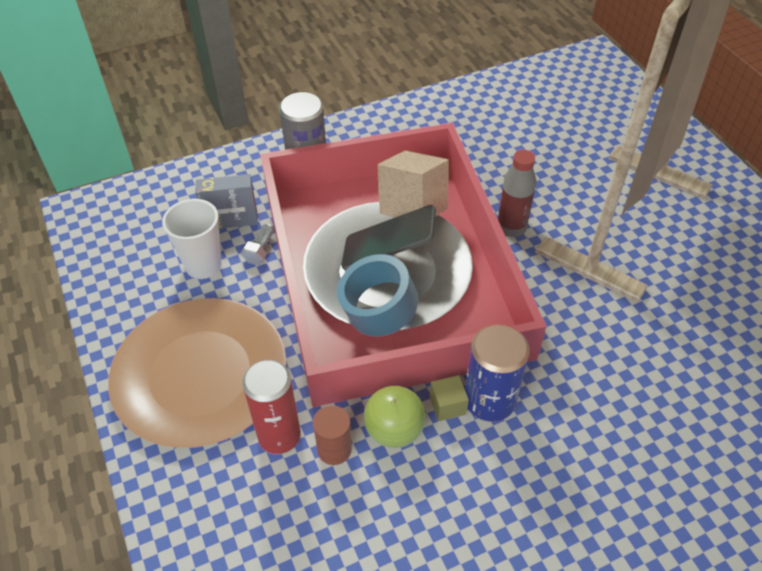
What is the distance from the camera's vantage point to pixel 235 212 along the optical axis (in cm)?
114.4

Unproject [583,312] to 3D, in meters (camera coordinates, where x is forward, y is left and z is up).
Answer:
(1.065, -0.277, -0.038)

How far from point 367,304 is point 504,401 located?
24.8 cm

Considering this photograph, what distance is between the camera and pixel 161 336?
1034 mm

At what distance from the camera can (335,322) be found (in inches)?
41.50

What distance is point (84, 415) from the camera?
179.4 cm

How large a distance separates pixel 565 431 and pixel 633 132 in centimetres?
36.7

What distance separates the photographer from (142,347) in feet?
3.35

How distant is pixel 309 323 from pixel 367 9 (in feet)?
6.80

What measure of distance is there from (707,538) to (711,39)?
0.60 metres

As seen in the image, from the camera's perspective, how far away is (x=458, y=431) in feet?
3.13

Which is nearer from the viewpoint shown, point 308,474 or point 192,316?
point 308,474

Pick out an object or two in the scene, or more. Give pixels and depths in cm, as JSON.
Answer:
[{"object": "can", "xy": [302, 120], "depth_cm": 114.0}, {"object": "bottle", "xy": [517, 194], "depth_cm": 108.5}]

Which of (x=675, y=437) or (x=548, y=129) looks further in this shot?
(x=548, y=129)

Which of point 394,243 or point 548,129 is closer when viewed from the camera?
point 394,243

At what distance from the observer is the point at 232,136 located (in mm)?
2403

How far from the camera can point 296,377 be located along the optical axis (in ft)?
3.29

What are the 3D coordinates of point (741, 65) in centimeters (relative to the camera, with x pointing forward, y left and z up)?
(221.5, -103.1, 62.9)
